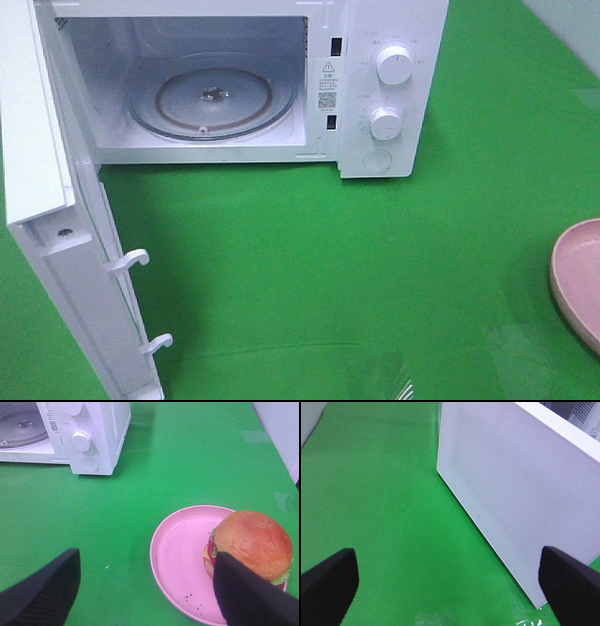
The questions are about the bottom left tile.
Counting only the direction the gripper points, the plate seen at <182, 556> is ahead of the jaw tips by 24 cm.
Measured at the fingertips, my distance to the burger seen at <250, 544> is 23 cm.
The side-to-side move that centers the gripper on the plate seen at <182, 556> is 6 cm to the right.
